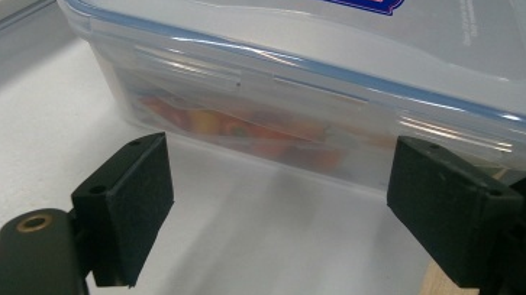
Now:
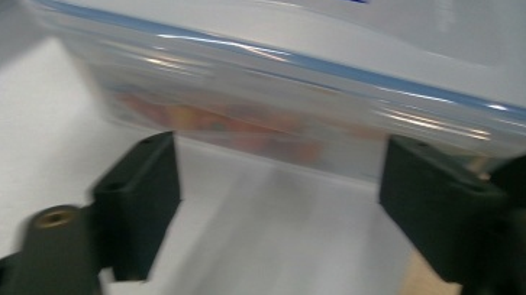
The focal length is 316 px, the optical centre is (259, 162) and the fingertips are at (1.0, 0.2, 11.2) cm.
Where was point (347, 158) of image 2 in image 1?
[365, 166]
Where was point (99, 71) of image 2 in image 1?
[129, 75]
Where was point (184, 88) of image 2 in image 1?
[214, 94]
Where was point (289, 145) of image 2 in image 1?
[309, 152]
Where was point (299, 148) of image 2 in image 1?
[320, 156]
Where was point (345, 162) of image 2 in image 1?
[365, 171]
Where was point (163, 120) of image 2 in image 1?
[185, 125]
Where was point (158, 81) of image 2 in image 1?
[186, 87]
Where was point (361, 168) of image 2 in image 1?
[380, 177]
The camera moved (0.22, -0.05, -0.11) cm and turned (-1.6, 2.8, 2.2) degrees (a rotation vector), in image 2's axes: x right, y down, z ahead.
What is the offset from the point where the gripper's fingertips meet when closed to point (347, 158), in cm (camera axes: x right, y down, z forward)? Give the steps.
Same point in image 1: (365, 166)
Lens distortion: small
With the camera's turn undone = (365, 166) rotated by (1.6, -2.8, -2.2) degrees = (348, 153)
Disparity in y = 153 - 158 = -5 px, too small to triangulate
Depth: about 14.7 cm
Right of the camera = (x - centre x) * depth / focal length = (347 - 259) * 14.7 / 316 = 4.1 cm
Down from the camera = (y - centre y) * depth / focal length = (158 - 162) * 14.7 / 316 = -0.2 cm
From the fingertips = (right, down, depth) - fingertips = (4.1, -0.2, 14.7) - (1.0, 0.2, 11.2) = (3.1, -0.4, 3.5) cm
Would closing now pinch that exact spot? no
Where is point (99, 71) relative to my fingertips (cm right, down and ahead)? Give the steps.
Same point in image 1: (129, 75)
Lens distortion: small
With the camera's turn undone = (129, 75) rotated by (1.6, -2.8, -2.2) degrees = (106, 69)
Disparity in x = 106 - 99 = 7 px, too small to triangulate
Depth: about 12.9 cm
Right of the camera = (x - centre x) * depth / focal length = (99 - 259) * 12.9 / 316 = -6.5 cm
Down from the camera = (y - centre y) * depth / focal length = (71 - 162) * 12.9 / 316 = -3.7 cm
From the fingertips = (right, down, depth) - fingertips = (-6.5, -3.7, 12.9) - (1.0, 0.2, 11.2) = (-7.5, -3.9, 1.7) cm
Would closing now pinch that exact spot? no
